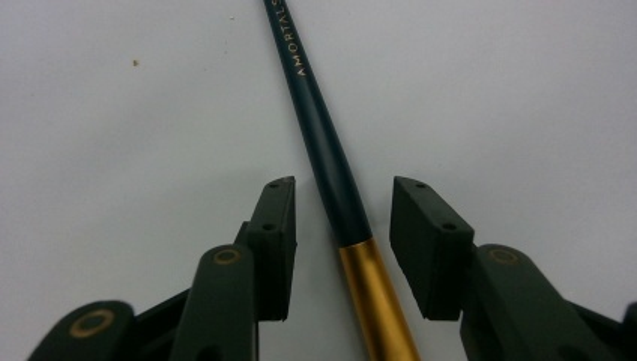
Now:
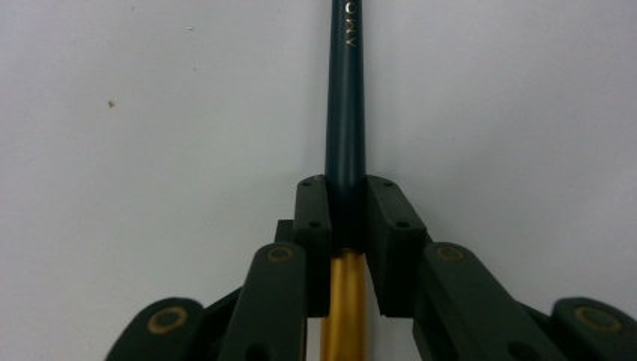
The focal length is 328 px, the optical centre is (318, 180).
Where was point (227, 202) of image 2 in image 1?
[214, 181]
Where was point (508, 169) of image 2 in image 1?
[475, 209]
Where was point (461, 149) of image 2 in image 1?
[440, 182]
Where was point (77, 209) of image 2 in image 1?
[51, 153]
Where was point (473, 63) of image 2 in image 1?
[461, 113]
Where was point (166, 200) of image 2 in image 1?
[151, 166]
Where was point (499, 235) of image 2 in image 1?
hidden
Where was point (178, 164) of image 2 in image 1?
[176, 134]
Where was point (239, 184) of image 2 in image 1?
[231, 167]
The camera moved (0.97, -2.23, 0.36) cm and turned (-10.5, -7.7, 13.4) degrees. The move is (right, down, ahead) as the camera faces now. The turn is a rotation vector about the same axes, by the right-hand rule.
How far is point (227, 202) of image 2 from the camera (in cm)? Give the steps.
Same point in image 1: (214, 181)
Lens distortion: small
Corrected for the turn = (214, 181) rotated by (10.5, 7.7, -13.4) degrees = (256, 140)
Parallax in y = 140 - 202 = -62 px
Pixels from centre = 140 - 180 = -40 px
Depth = (focal length · move down - pixels from centre · move ahead) / parallax = (328 · (-2.23) - (-40) · 0.36) / (-62) = (-731.44 - (-14.4)) / (-62) = -717.04 / (-62) = 11.6 cm
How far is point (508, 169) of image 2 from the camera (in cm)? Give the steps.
Same point in image 1: (475, 209)
Lens distortion: small
Corrected for the turn = (475, 209) rotated by (10.5, 7.7, -13.4) degrees = (531, 103)
Parallax in y = 103 - 169 = -66 px
Pixels from centre = 103 - 180 = -77 px
Depth = (focal length · move down - pixels from centre · move ahead) / parallax = (328 · (-2.23) - (-77) · 0.36) / (-66) = (-731.44 - (-27.72)) / (-66) = -703.72 / (-66) = 10.7 cm
